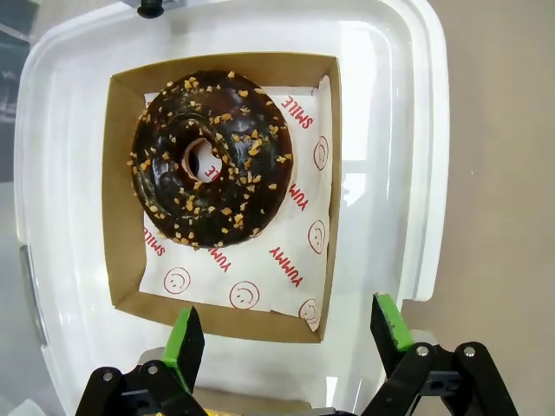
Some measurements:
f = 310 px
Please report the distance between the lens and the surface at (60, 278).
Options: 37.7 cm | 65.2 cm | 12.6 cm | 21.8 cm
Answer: 21.8 cm
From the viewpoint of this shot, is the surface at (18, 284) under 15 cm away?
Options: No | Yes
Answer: No
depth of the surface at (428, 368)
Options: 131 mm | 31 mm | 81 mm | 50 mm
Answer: 81 mm
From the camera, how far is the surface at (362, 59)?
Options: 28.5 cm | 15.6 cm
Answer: 15.6 cm
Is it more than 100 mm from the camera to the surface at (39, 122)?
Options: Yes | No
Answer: Yes
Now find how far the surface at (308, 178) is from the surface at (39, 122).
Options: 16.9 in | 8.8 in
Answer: 8.8 in
